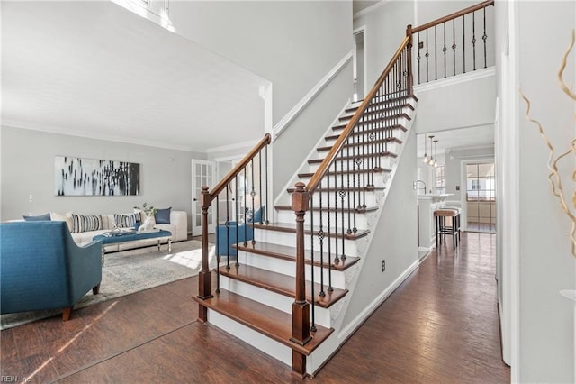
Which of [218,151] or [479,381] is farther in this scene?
[218,151]

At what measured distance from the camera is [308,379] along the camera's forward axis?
64.6 inches

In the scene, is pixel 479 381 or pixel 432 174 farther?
pixel 432 174

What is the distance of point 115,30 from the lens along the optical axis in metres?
2.15

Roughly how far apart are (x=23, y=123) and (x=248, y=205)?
4713mm

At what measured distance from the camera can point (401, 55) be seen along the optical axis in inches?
152

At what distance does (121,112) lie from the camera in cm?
416

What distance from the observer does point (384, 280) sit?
2.73 meters

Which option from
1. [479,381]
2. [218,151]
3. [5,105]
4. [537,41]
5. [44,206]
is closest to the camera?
[537,41]

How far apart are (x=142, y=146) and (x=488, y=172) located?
1021cm

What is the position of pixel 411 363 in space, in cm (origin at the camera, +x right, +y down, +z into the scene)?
(85, 118, 175)

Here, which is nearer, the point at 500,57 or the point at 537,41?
the point at 537,41

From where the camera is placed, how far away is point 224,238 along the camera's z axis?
3965 mm

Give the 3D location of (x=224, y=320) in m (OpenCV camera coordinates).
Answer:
(-0.55, 1.11, 2.20)

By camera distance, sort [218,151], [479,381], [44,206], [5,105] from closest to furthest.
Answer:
[479,381] → [5,105] → [44,206] → [218,151]

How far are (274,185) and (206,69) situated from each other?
5.01 ft

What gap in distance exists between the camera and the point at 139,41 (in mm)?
2311

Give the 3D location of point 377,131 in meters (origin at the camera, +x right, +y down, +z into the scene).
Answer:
(1.17, -0.79, 3.32)

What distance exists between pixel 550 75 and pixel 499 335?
6.66 ft

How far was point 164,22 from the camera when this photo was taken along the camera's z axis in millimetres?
2158

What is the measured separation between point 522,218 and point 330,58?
3.89 m

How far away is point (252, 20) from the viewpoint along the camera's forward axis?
2.91 meters

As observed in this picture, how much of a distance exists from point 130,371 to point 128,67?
2.83 meters
